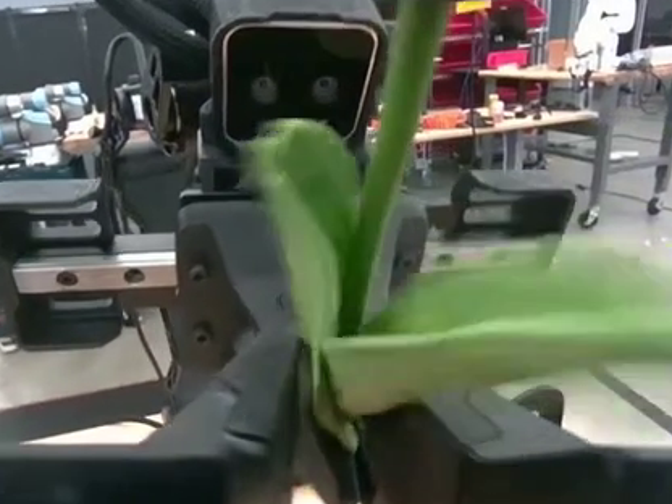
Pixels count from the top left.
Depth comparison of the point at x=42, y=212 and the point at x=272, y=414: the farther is the point at x=42, y=212.
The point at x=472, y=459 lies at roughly 58 millimetres from the camera.
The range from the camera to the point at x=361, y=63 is 156 millimetres.
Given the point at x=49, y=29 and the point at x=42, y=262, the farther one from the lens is the point at x=49, y=29.
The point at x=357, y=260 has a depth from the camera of 93 millimetres.
